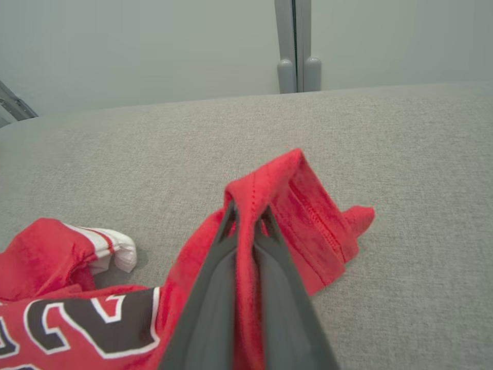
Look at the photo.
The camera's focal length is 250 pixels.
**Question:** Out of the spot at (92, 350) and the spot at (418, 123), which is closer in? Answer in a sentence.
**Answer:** That would be the spot at (92, 350).

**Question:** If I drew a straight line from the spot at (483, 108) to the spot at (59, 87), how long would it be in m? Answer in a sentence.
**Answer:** I get 1.057 m.

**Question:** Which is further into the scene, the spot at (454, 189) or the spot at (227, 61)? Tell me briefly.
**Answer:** The spot at (227, 61), by depth.

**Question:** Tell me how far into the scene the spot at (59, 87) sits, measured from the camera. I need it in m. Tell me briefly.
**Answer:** 0.807 m.

